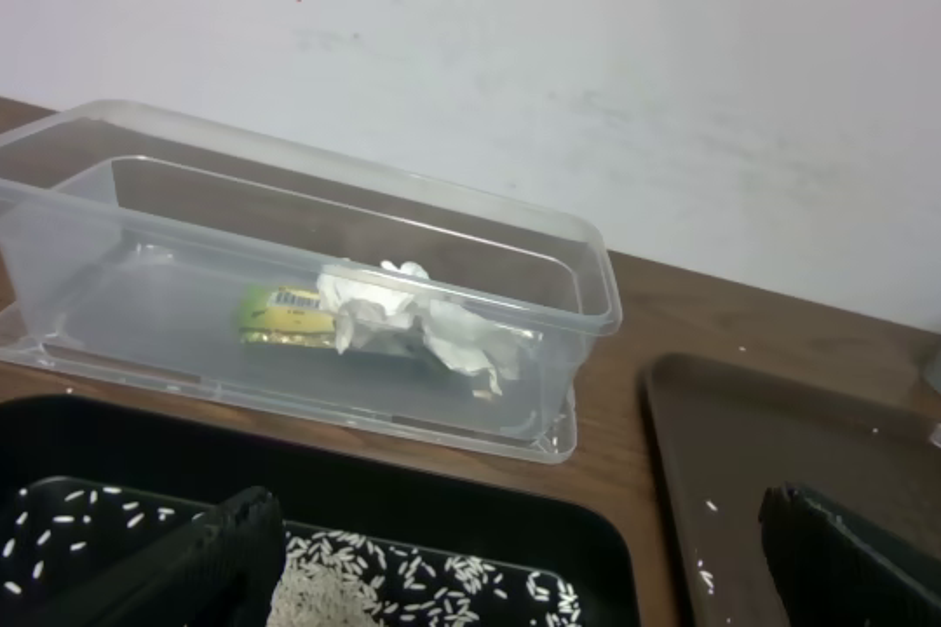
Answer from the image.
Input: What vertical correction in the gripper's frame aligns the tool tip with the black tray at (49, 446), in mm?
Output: down by 85
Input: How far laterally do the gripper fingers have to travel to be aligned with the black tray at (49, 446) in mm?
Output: left by 201
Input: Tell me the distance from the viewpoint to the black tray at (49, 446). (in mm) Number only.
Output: 241
